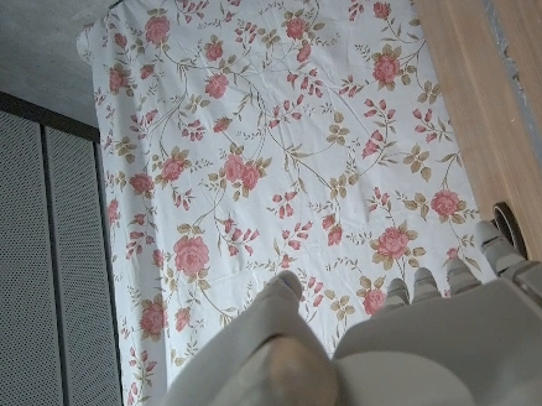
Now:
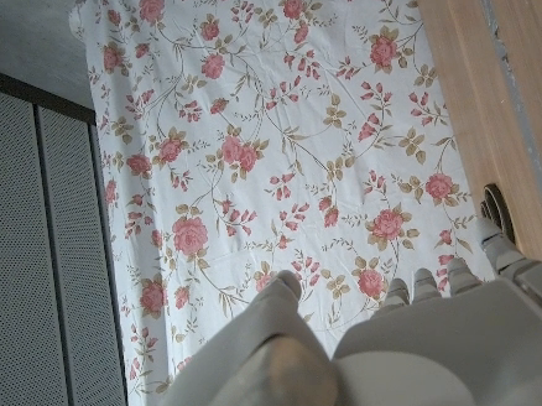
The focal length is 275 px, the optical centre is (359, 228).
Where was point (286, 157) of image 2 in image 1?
[289, 175]
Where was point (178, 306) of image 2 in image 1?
[179, 328]
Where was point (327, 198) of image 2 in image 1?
[330, 216]
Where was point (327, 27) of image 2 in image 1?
[329, 47]
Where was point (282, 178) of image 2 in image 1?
[285, 196]
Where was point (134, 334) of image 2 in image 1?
[132, 358]
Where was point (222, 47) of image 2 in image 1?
[225, 67]
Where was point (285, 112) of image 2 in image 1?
[288, 130]
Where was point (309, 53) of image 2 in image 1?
[312, 72]
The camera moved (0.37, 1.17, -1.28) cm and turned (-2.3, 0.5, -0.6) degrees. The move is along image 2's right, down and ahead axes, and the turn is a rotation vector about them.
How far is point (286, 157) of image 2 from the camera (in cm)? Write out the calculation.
In image 1: (289, 175)
Lens distortion: small, but non-square pixels can throw off triangulation
Estimated depth ≈ 60.4 cm
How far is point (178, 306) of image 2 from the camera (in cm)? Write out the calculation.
In image 1: (179, 328)
Lens distortion: small, but non-square pixels can throw off triangulation
Estimated depth ≈ 60.5 cm
